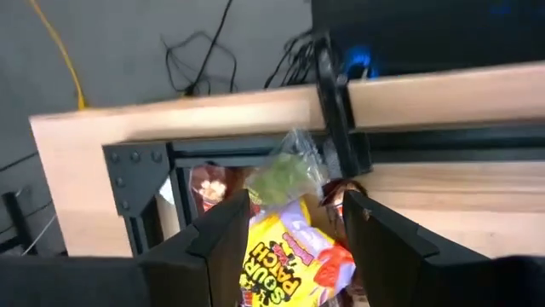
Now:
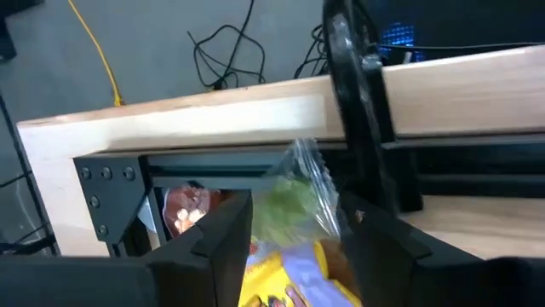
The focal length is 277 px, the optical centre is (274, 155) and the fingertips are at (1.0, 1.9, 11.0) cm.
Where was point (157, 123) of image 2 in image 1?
[174, 118]
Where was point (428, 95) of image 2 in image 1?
[377, 102]
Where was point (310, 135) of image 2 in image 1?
[298, 126]
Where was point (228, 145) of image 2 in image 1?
[235, 134]
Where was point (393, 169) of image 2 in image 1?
[355, 146]
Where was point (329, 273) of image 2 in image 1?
[311, 222]
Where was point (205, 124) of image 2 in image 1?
[218, 118]
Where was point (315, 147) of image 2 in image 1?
[308, 135]
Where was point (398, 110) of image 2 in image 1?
[357, 111]
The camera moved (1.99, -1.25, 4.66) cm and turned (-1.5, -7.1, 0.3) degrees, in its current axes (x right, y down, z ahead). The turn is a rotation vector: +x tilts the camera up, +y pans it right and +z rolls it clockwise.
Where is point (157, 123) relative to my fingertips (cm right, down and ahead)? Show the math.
In image 1: (174, 118)
Lens distortion: small
With the camera's turn undone = (174, 118) rotated by (1.5, 7.1, -0.3) degrees = (211, 112)
Parallax in x = 211 - 157 = 54 px
Pixels from centre = 211 - 274 = -63 px
Depth = (focal length · move right - pixels from centre · move ahead) / parallax = (277 · 1.99 - (-63) · 4.66) / 54 = (551.23 - (-293.58)) / 54 = 844.81 / 54 = 15.6 cm
Right of the camera = (x - centre x) · depth / focal length = (157 - 274) · 15.6 / 277 = -6.6 cm
Down from the camera = (y - centre y) · depth / focal length = (123 - 155) · 15.6 / 277 = -1.8 cm
From the fingertips = (right, down, depth) - fingertips = (-6.6, -1.8, 15.6) - (1.0, 1.9, 11.0) = (-7.6, -3.7, 4.6) cm
If I closed now, would that point be between the fingertips? no
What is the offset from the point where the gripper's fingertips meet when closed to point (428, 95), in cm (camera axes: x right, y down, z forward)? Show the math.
In image 1: (377, 102)
Lens distortion: small
With the camera's turn undone = (377, 102) rotated by (1.5, 7.1, -0.3) degrees = (419, 91)
Parallax in x = 419 - 428 = -9 px, too small to triangulate
Depth by eye ≈ 9.2 cm
Right of the camera = (x - centre x) · depth / focal length = (428 - 274) · 9.2 / 277 = 5.1 cm
Down from the camera = (y - centre y) · depth / focal length = (95 - 155) · 9.2 / 277 = -2.0 cm
From the fingertips = (right, down, depth) - fingertips = (5.1, -2.0, 9.2) - (1.0, 1.9, 11.0) = (4.1, -3.9, -1.8) cm
If I closed now, would that point be between the fingertips? no
